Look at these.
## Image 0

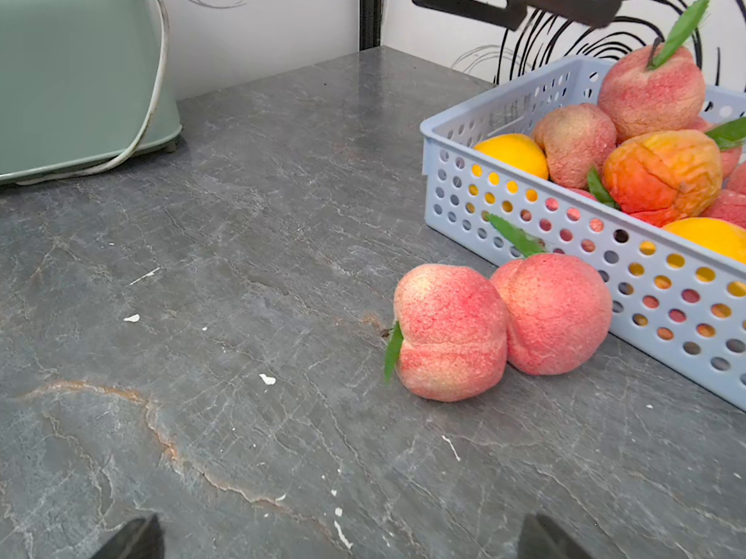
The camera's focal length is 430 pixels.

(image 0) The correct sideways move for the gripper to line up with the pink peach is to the right.
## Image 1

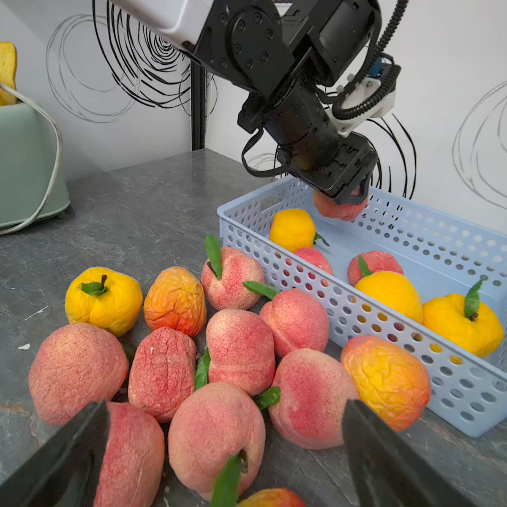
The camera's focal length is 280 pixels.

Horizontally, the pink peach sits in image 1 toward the left.
